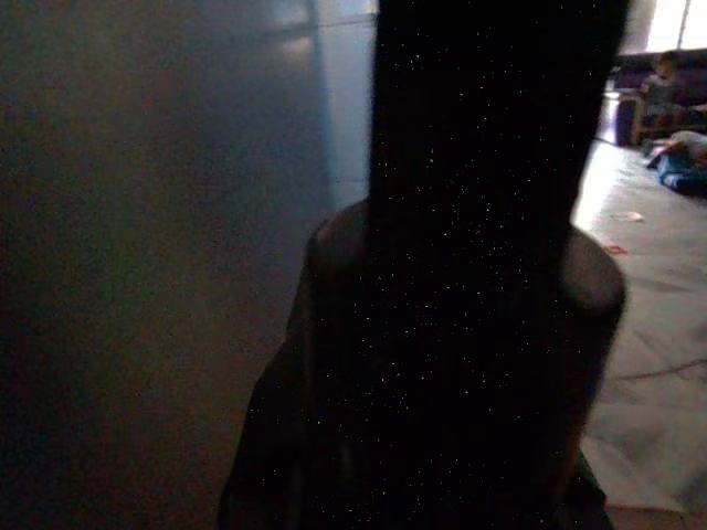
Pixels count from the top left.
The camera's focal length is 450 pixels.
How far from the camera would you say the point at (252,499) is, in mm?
61 millimeters.

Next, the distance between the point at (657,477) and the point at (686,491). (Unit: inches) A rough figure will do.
2 inches.

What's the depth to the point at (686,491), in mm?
917 millimeters.

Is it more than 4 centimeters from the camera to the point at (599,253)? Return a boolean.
True

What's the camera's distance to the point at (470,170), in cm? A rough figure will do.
6 centimeters.

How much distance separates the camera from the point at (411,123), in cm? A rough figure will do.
6 centimeters.

